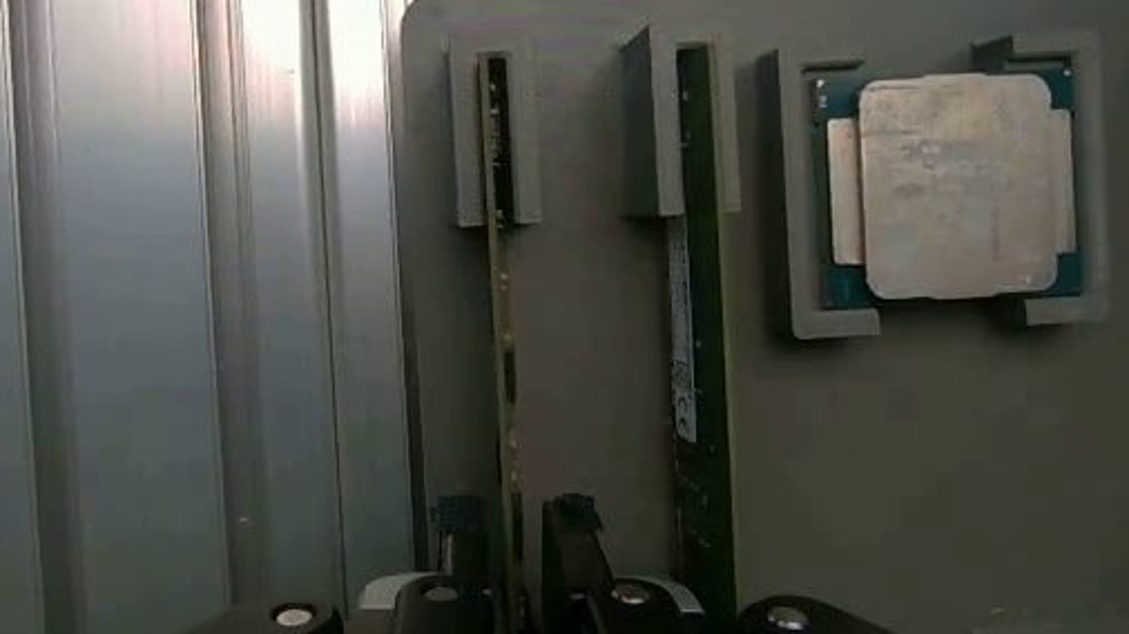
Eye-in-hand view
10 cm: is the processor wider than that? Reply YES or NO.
NO
